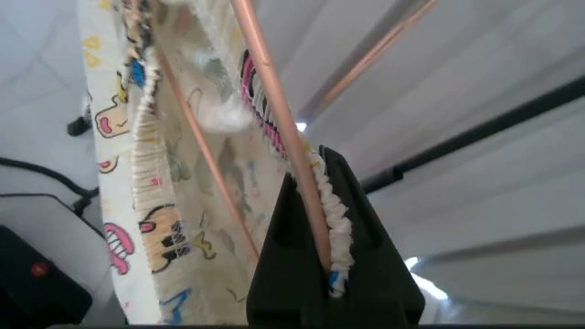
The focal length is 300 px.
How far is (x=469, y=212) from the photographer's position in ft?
3.24

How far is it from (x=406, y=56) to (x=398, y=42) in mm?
43

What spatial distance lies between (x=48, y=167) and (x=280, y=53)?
827mm

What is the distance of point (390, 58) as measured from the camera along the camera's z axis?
2.766ft

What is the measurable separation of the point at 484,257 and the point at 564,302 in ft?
0.87

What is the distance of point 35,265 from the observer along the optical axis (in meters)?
0.62

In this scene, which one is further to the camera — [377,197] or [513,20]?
[377,197]

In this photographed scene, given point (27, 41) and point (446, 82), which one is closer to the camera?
point (446, 82)

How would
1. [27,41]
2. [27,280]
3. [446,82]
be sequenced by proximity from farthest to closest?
[27,41] → [446,82] → [27,280]

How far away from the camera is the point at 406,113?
915mm

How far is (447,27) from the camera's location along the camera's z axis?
2.324 ft

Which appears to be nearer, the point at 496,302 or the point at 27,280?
the point at 27,280

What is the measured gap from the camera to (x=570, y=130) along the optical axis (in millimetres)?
675

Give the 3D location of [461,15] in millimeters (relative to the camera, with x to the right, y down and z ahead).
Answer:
(402, -336, 675)

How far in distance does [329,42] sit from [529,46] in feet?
1.67

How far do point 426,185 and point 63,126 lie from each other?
122.1cm

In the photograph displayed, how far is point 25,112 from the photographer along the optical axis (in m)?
0.92

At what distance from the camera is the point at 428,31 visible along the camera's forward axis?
74.0 centimetres

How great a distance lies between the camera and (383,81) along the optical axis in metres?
0.90

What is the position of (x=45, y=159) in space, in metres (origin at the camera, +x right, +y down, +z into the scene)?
(-0.736, -0.003, 0.895)

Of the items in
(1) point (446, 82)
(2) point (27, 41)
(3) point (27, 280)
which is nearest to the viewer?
(3) point (27, 280)

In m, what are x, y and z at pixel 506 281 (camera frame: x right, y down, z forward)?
(0.817, 0.448, 1.074)

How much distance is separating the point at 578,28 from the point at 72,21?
1453mm
